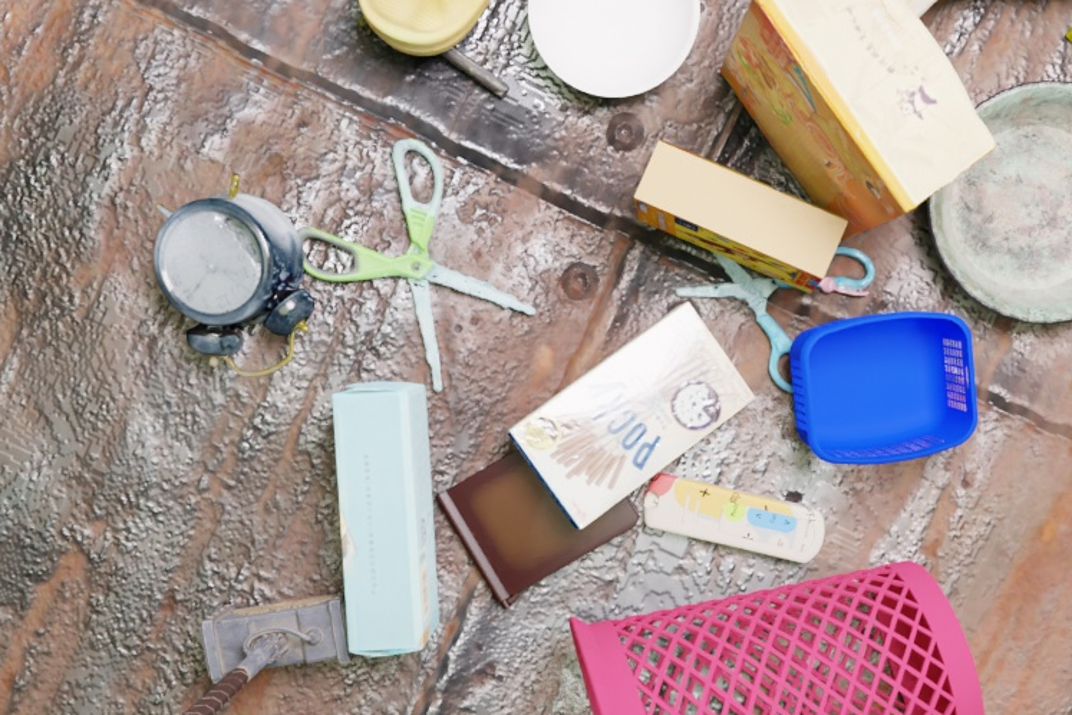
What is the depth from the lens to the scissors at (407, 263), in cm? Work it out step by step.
Edges: (395, 142), (534, 315)
True size parallel to the image plane ≈ 15.0 cm
Size in the image = √((534 - 395)² + (315 - 142)²) = 222 px
Focal length ≈ 1320 px
Depth = focal length · true size / size in the image = 1320 · 15.0 / 222 = 89.2 cm
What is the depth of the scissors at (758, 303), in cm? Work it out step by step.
Edges: (874, 263), (769, 377)
True size parallel to the image plane ≈ 10.6 cm
Size in the image = √((874 - 769)² + (377 - 263)²) = 155 px
Depth = focal length · true size / size in the image = 1320 · 10.6 / 155 = 90.3 cm
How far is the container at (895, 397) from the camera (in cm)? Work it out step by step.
Edges: (791, 390), (976, 391)
True size parallel to the image plane ≈ 12.2 cm
Size in the image = √((976 - 791)² + (391 - 390)²) = 185 px
Depth = focal length · true size / size in the image = 1320 · 12.2 / 185 = 87.0 cm
